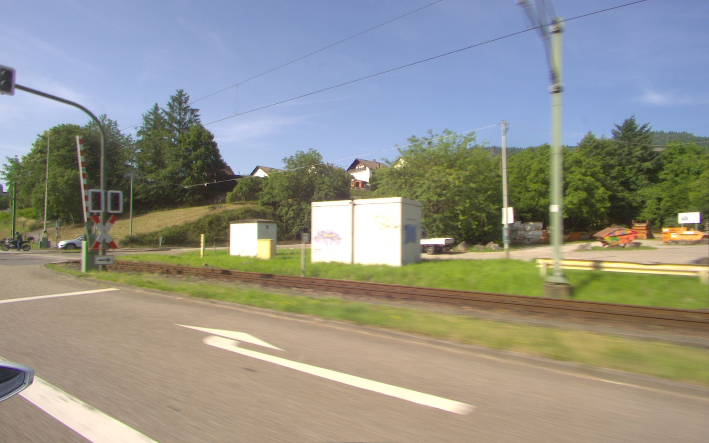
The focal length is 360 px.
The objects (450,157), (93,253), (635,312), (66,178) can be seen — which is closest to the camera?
(635,312)

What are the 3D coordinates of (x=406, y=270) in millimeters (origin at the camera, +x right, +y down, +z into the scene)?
(2070, 1632, 14612)

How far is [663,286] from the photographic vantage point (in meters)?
10.0

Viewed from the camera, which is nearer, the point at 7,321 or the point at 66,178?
the point at 7,321

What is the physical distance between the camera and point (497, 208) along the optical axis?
37.7m

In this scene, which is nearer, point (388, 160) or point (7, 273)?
point (7, 273)

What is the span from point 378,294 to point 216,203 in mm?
62431

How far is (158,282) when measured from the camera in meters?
10.2

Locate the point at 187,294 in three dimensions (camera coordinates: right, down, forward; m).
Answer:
(-3.86, 1.47, 8.33)

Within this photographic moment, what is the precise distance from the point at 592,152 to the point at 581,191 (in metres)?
16.5

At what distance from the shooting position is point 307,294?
8431 mm

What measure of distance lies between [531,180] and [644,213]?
22.6 meters

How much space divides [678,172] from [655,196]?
541 cm

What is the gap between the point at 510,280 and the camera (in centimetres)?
1225

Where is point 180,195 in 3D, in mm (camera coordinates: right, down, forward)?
(-32507, -5769, 67307)

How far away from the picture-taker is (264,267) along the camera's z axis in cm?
1735

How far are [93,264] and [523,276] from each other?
1551cm

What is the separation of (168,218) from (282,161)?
1907 centimetres

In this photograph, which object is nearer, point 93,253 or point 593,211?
point 93,253

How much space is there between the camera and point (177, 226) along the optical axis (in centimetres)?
4844

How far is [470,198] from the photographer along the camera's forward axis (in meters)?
36.4

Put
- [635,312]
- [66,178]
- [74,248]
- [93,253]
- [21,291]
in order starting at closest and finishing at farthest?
1. [635,312]
2. [21,291]
3. [93,253]
4. [74,248]
5. [66,178]

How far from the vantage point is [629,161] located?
60.8 metres
